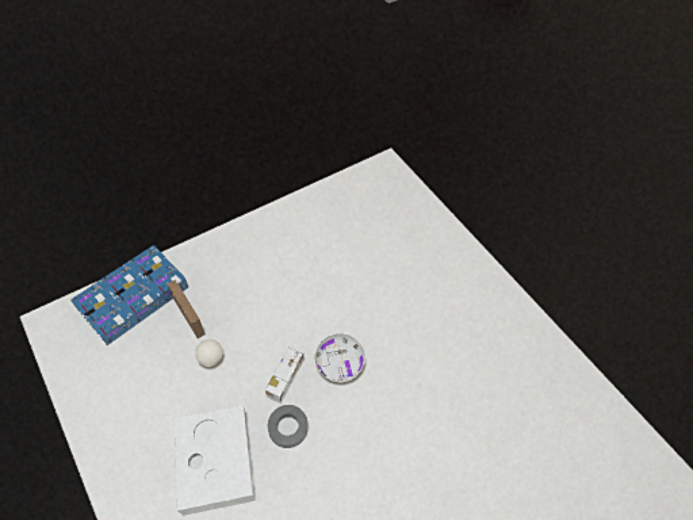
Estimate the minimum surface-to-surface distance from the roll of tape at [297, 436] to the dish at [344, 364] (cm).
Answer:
6.1 centimeters
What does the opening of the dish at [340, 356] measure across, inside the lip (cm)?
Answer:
7.8 centimeters
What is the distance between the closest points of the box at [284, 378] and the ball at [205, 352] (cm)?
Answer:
8.9 centimeters
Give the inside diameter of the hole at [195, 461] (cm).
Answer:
2.1 centimeters
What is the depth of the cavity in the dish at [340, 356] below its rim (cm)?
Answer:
2.2 centimeters
